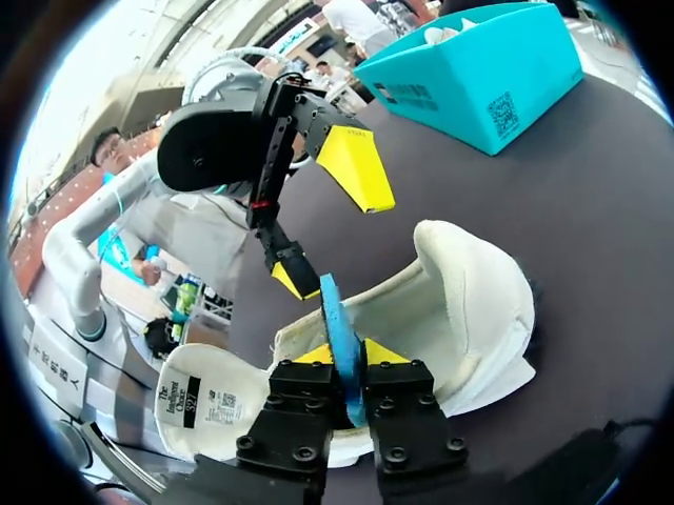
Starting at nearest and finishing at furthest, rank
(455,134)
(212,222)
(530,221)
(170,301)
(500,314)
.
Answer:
(500,314) < (530,221) < (455,134) < (212,222) < (170,301)

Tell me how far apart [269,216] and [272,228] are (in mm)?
16

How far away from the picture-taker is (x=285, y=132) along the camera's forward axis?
129 millimetres

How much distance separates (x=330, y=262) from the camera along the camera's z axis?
32.3 centimetres

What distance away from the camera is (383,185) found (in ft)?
0.31

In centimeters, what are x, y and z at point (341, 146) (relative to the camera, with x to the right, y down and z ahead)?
(-0.5, -4.7, 8.5)

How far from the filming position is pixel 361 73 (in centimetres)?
32.4

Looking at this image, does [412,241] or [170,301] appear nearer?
[412,241]

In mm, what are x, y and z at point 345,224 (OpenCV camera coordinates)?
(-10, -53, 340)

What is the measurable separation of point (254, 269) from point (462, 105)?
57.5cm

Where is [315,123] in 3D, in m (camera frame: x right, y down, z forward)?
(-0.017, -0.063, 0.088)

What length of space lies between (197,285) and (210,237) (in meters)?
1.34

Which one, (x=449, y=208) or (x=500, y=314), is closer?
(x=500, y=314)

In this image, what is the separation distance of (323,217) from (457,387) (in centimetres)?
37.2

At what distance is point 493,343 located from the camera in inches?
2.50

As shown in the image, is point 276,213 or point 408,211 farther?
point 408,211

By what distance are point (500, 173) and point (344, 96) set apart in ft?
8.25

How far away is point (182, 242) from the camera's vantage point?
70.6cm

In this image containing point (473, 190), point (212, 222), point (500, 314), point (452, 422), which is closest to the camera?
point (500, 314)

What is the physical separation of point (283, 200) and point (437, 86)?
586 millimetres

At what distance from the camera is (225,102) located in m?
0.11

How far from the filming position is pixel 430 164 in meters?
0.27

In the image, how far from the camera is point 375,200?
8.9cm
